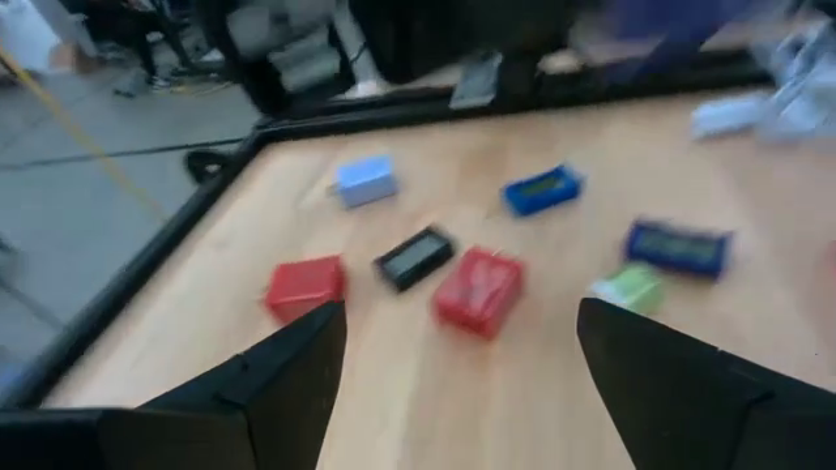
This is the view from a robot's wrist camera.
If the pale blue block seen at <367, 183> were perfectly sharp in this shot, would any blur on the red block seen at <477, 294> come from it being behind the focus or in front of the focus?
in front of the focus

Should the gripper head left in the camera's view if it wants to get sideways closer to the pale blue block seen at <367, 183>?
yes

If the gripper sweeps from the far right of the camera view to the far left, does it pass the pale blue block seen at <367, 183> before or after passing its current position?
after

